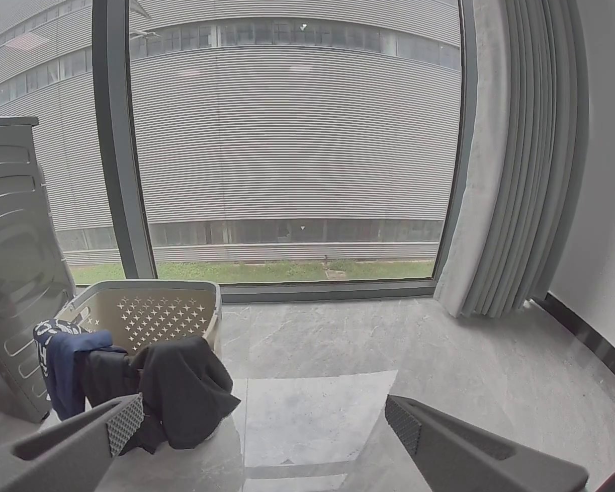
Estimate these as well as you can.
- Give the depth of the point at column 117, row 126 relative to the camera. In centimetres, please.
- 76.5 centimetres.
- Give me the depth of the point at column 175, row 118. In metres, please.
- 0.909 metres.
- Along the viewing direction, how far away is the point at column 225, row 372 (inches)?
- 18.4 inches.
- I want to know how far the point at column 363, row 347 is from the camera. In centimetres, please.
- 93.4 centimetres.
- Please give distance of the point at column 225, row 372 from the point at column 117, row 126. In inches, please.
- 36.5 inches.
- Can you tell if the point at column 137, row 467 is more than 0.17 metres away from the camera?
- Yep.
